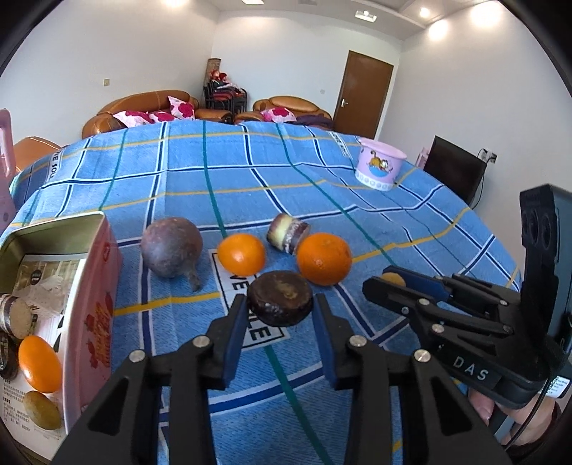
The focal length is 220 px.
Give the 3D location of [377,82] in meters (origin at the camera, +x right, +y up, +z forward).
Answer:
(1.841, 3.038, 2.955)

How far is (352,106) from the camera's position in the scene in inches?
132.02

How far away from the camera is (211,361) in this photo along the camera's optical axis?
0.230 ft

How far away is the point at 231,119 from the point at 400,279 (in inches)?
141.32

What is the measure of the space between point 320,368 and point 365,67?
457.7 centimetres

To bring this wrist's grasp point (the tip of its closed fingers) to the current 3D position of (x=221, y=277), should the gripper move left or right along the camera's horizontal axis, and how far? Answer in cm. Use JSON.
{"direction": "left", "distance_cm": 4.6}

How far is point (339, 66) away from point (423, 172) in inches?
160.30

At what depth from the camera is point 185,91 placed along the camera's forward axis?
2.71m

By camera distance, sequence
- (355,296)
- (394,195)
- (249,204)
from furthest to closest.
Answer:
(394,195)
(249,204)
(355,296)

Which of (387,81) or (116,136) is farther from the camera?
(387,81)

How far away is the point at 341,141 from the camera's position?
1.536 ft

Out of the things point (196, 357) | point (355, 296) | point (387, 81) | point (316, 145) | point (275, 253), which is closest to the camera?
point (196, 357)

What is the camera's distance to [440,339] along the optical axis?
74 mm

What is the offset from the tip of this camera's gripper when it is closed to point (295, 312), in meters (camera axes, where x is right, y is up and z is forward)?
(0.009, -0.001, -0.020)

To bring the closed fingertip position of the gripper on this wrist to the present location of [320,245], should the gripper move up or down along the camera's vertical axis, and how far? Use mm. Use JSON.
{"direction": "up", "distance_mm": 34}

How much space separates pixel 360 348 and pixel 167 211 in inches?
8.86

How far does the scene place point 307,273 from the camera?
0.566ft

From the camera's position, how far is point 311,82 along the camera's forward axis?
3178 millimetres

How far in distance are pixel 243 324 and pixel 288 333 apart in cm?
5.3

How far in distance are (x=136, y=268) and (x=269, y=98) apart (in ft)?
13.18

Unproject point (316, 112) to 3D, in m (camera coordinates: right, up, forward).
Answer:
(0.641, 2.276, 3.219)

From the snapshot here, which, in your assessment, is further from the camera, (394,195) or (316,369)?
(394,195)

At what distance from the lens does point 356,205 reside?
11.24 inches

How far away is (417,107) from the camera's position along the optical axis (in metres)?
2.38

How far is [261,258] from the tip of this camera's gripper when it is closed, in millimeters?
47

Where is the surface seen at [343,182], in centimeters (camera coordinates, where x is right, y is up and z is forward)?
(11.4, 11.1, 36.9)
